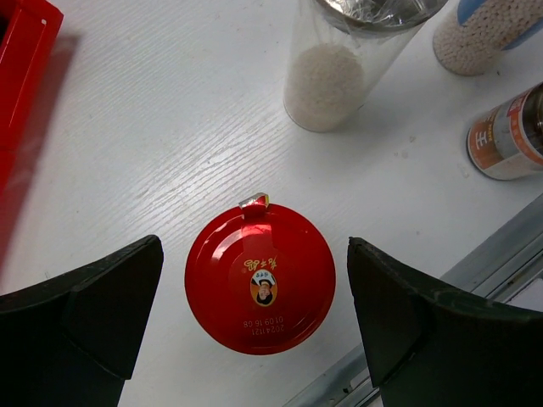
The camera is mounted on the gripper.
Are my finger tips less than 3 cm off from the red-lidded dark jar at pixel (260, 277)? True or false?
True
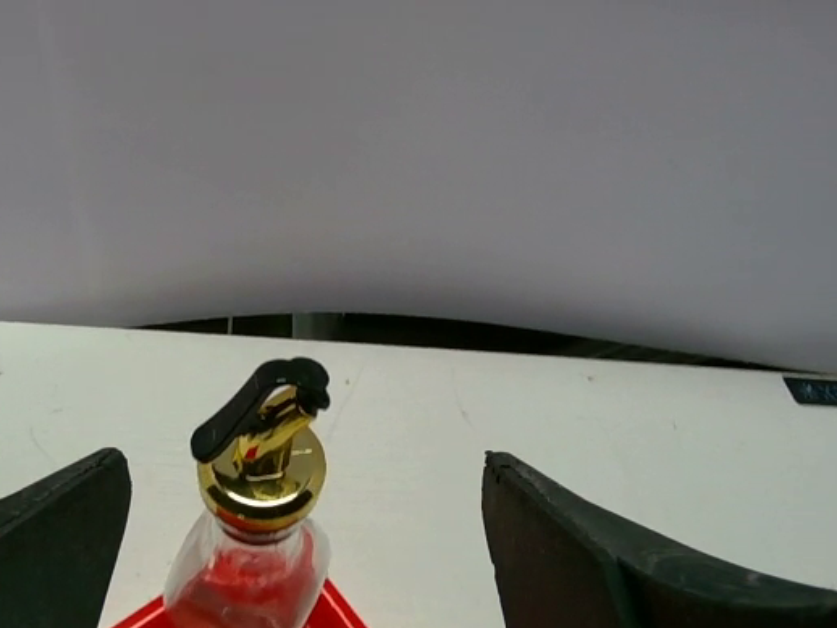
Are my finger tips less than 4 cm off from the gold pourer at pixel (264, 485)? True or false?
True
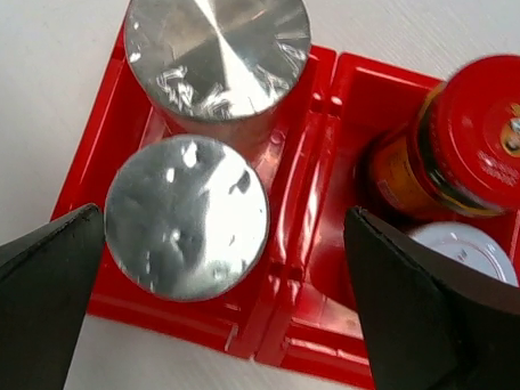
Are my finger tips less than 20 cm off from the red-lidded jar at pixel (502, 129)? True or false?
True
